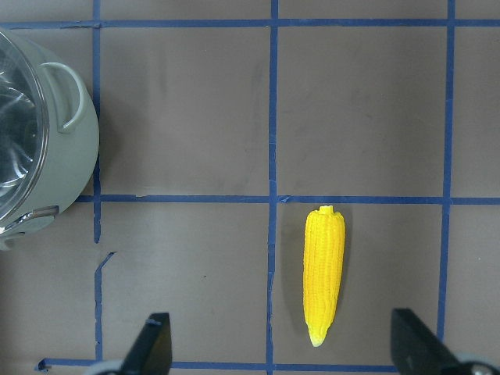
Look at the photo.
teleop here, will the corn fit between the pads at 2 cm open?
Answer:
no
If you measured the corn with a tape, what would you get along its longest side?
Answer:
around 18.8 cm
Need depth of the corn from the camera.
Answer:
around 45.9 cm
